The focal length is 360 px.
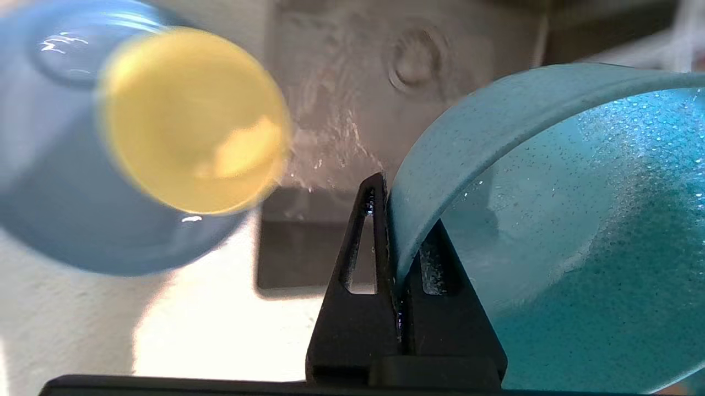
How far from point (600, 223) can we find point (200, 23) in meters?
0.295

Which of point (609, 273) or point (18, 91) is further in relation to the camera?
point (18, 91)

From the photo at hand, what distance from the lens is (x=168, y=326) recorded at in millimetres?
326

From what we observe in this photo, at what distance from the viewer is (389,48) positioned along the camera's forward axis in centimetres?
56.4

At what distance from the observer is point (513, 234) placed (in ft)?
0.552

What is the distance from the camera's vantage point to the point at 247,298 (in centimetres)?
34.8

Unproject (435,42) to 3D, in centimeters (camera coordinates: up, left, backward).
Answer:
(26.2, -13.7, -58.9)

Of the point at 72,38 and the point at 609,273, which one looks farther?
the point at 72,38

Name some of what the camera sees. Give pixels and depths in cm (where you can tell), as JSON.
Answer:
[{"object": "grey-blue plate", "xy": [50, 181], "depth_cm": 25.5}, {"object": "teal-blue bowl", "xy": [562, 220], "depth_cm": 16.4}, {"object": "yellow-green bowl", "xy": [193, 117]}]

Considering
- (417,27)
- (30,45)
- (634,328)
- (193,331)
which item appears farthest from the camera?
(417,27)

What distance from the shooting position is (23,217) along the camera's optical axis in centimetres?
25.3

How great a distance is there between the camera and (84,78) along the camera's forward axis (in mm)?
254

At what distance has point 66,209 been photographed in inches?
10.35

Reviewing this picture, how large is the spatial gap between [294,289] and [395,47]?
1.348ft

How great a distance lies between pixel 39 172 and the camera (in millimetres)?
252

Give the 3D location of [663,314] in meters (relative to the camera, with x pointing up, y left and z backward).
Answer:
(-0.049, -0.134, -0.152)

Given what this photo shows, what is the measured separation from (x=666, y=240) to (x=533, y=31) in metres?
0.619

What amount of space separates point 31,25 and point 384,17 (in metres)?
0.445
